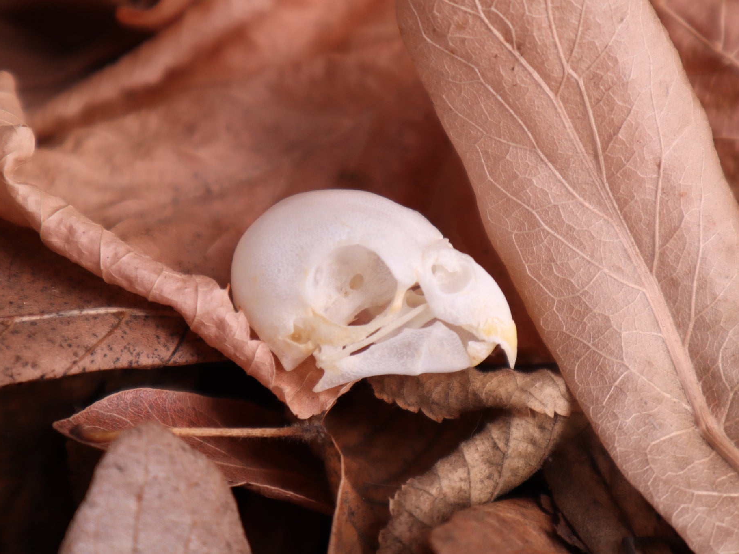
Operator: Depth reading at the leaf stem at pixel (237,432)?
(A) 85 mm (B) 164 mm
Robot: A
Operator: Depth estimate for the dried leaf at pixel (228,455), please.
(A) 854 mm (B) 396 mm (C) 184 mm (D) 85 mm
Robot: D
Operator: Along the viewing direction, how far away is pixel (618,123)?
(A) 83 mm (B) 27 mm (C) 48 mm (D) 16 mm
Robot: A
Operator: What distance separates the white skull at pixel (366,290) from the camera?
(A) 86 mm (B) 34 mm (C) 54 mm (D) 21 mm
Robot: A
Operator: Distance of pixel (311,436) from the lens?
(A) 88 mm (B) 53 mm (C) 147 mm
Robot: A
